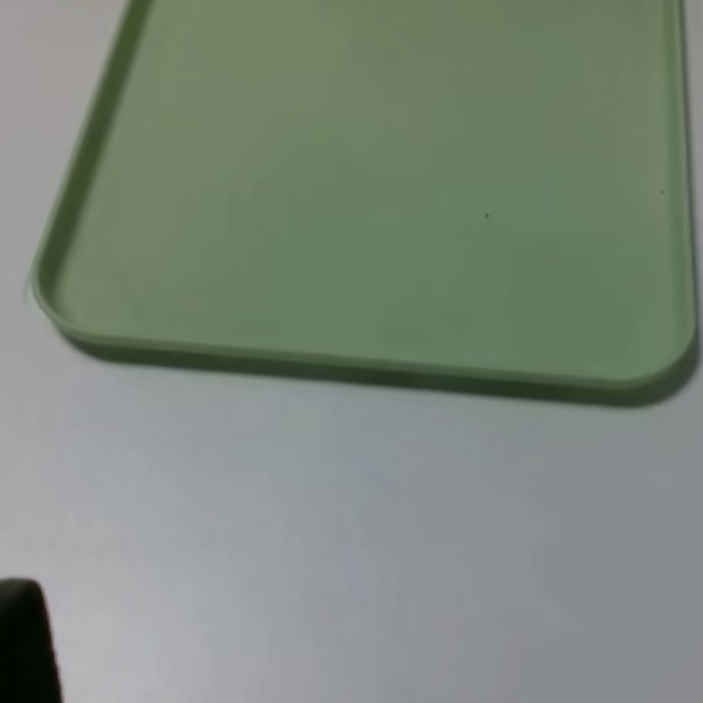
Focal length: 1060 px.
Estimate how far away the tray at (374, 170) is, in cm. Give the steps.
Physical size: about 27.4 cm
Opposite edges: (67, 181), (688, 181)
Size in pixels = 688 - 67 = 621 px
Distance from the camera = focal length * physical size / size in pixels = 1060 * 27.4 / 621 = 46.8 cm
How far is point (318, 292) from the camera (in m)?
0.444
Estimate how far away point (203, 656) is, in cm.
36.4
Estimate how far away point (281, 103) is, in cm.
50.1
